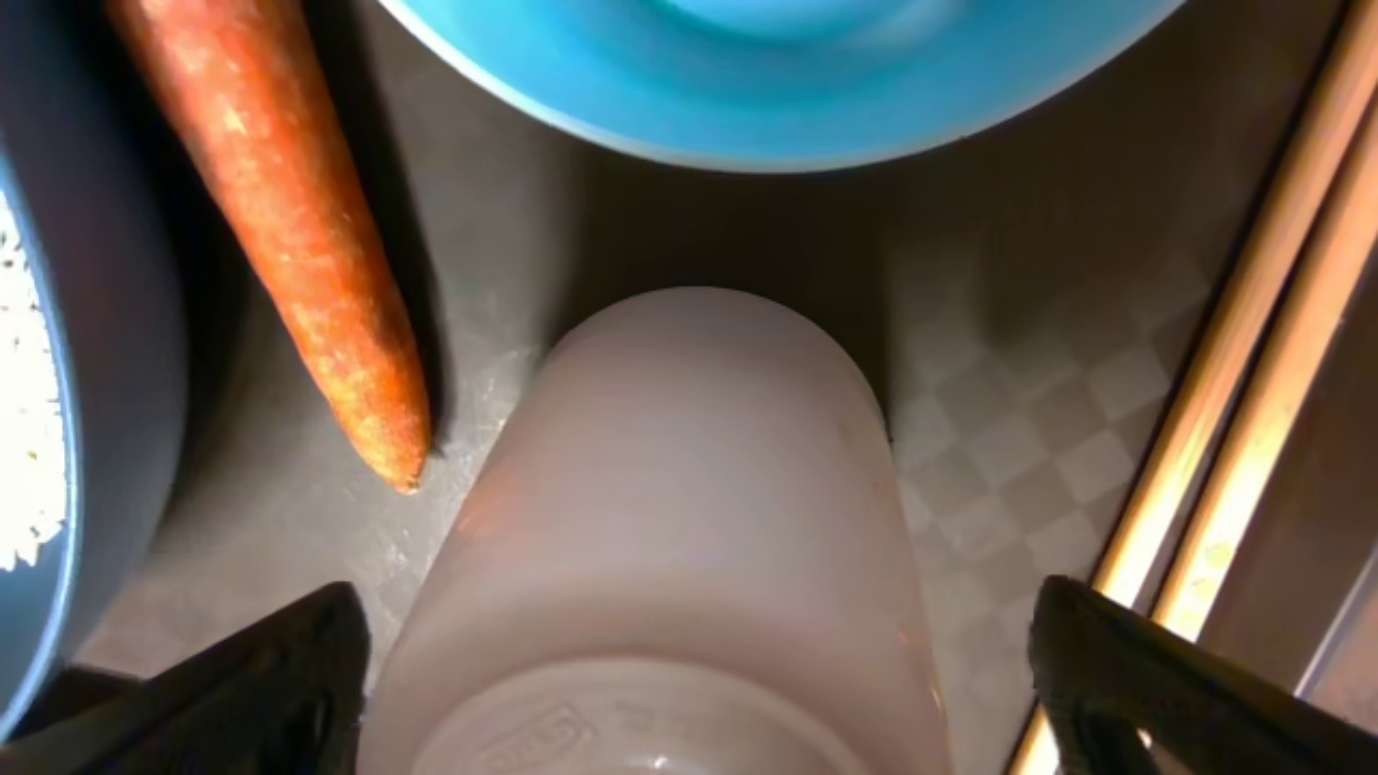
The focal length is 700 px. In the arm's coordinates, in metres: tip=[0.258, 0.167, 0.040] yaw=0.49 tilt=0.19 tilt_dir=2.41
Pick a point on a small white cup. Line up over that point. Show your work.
Small white cup: at (687, 517)
Where the gripper would land: (699, 496)
Offset right in the picture ≈ 0.002 m
Offset up in the picture ≈ 0.026 m, ignoring height (the point only appears below the landing spot because of the viewpoint)
Picture right, in the arm's axes = (cos(yaw), sin(yaw)) = (cos(0.49), sin(0.49)) = (0.882, 0.471)
Picture up, in the arm's axes = (-sin(yaw), cos(yaw)) = (-0.471, 0.882)
Move = offset right * picture right + offset up * picture up = 0.002 * (0.882, 0.471) + 0.026 * (-0.471, 0.882) = (-0.010, 0.024) m
New position = tip + move = (0.258, 0.167) + (-0.010, 0.024) = (0.248, 0.191) m
Distance to move = sqrt((-0.010)^2 + 0.024^2) = 0.026 m
Already lined up (within 0.02 m)? 0.026 >= 0.02, so no
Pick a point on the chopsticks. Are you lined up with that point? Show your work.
Chopsticks: at (1247, 410)
Where the gripper would land: (699, 496)
Offset right in the picture ≈ 0.101 m
Offset up in the picture ≈ 0.022 m
Picture right, in the arm's axes = (cos(yaw), sin(yaw)) = (cos(0.49), sin(0.49)) = (0.882, 0.471)
Picture up, in the arm's axes = (-sin(yaw), cos(yaw)) = (-0.471, 0.882)
Move = offset right * picture right + offset up * picture up = 0.101 * (0.882, 0.471) + 0.022 * (-0.471, 0.882) = (0.079, 0.067) m
New position = tip + move = (0.258, 0.167) + (0.079, 0.067) = (0.337, 0.234) m
Distance to move = sqrt(0.079^2 + 0.067^2) = 0.104 m
Lined up (within 0.02 m)? 0.104 >= 0.02, so no
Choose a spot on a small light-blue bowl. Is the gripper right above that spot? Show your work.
Small light-blue bowl: at (778, 63)
Where the gripper would land: (699, 496)
Offset right in the picture ≈ 0.012 m
Offset up in the picture ≈ 0.081 m
Picture right, in the arm's axes = (cos(yaw), sin(yaw)) = (cos(0.49), sin(0.49)) = (0.882, 0.471)
Picture up, in the arm's axes = (-sin(yaw), cos(yaw)) = (-0.471, 0.882)
Move = offset right * picture right + offset up * picture up = 0.012 * (0.882, 0.471) + 0.081 * (-0.471, 0.882) = (-0.028, 0.077) m
New position = tip + move = (0.258, 0.167) + (-0.028, 0.077) = (0.230, 0.244) m
Distance to move = sqrt((-0.028)^2 + 0.077^2) = 0.082 m
Lined up (within 0.02 m)? 0.082 >= 0.02, so no
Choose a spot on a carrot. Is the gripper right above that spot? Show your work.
Carrot: at (283, 216)
Where the gripper would land: (699, 496)
Offset right in the picture ≈ -0.067 m
Offset up in the picture ≈ 0.056 m
Picture right, in the arm's axes = (cos(yaw), sin(yaw)) = (cos(0.49), sin(0.49)) = (0.882, 0.471)
Picture up, in the arm's axes = (-sin(yaw), cos(yaw)) = (-0.471, 0.882)
Move = offset right * picture right + offset up * picture up = -0.067 * (0.882, 0.471) + 0.056 * (-0.471, 0.882) = (-0.085, 0.018) m
New position = tip + move = (0.258, 0.167) + (-0.085, 0.018) = (0.173, 0.185) m
Distance to move = sqrt((-0.085)^2 + 0.018^2) = 0.087 m
Lined up (within 0.02 m)? 0.087 >= 0.02, so no
